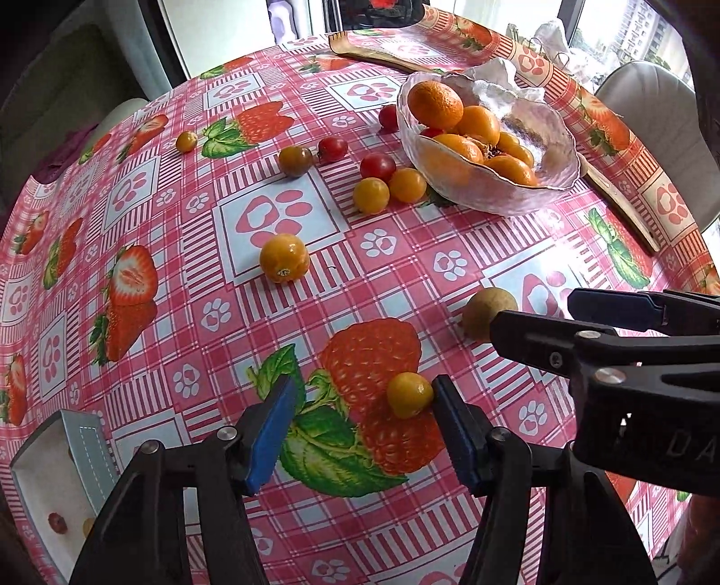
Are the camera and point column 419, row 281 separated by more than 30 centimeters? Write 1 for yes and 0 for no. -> 0
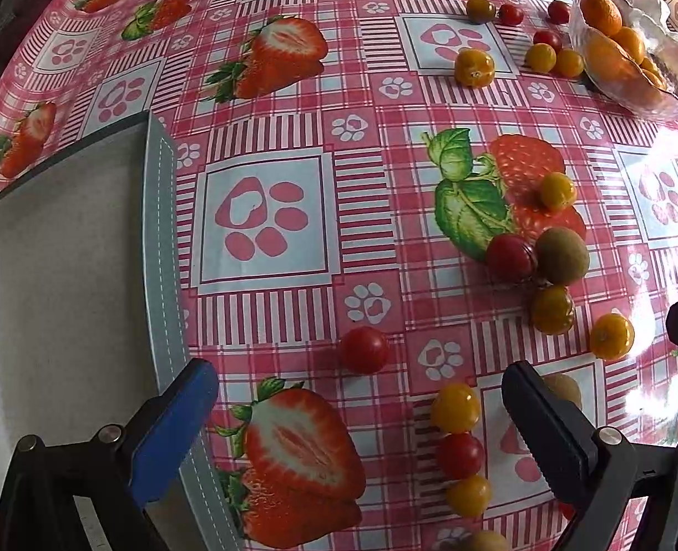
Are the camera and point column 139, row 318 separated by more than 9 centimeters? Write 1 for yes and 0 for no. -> 1
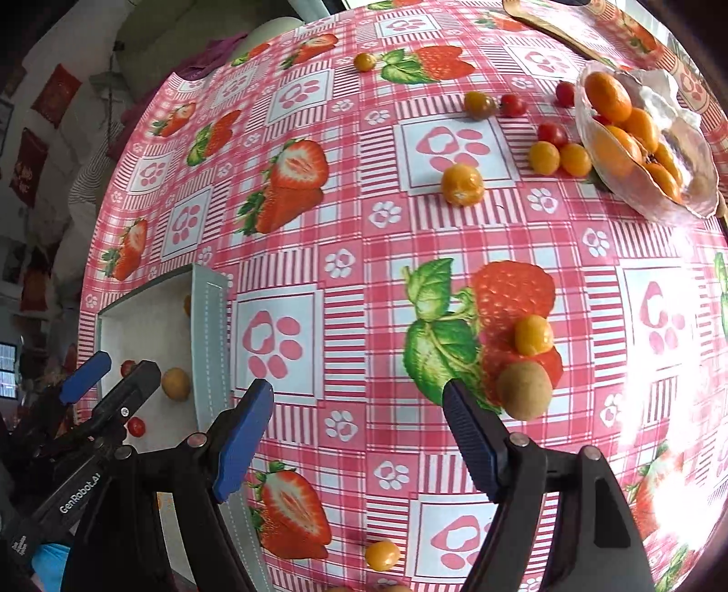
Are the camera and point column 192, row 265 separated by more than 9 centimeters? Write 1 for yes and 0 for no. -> 1
